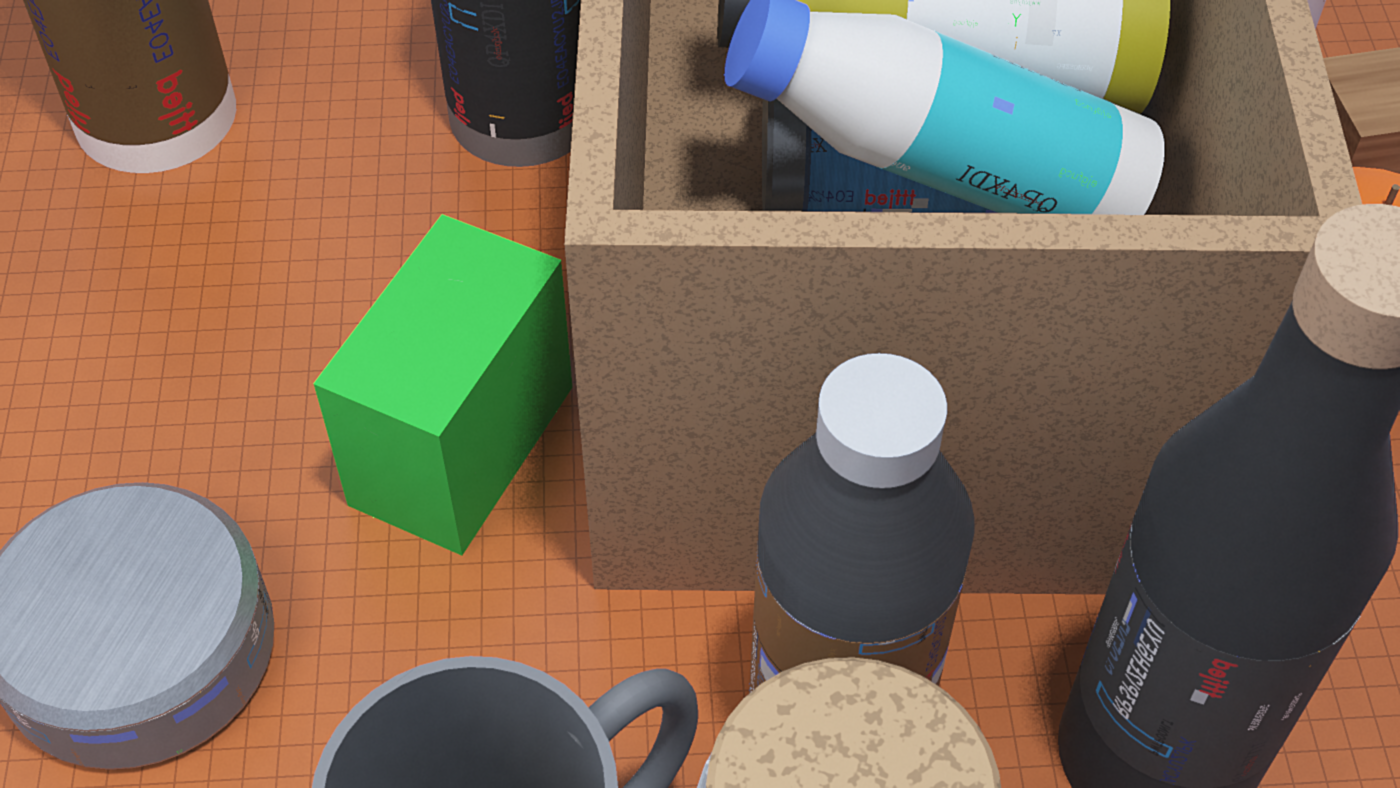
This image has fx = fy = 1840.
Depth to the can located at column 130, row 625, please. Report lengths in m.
0.545 m.
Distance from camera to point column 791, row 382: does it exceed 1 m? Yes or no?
No.
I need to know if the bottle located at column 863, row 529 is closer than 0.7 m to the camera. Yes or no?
Yes.
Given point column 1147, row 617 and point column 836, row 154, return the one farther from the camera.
Point column 836, row 154.
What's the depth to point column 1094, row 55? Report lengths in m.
0.571 m.
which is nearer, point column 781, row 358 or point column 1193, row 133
Point column 781, row 358.
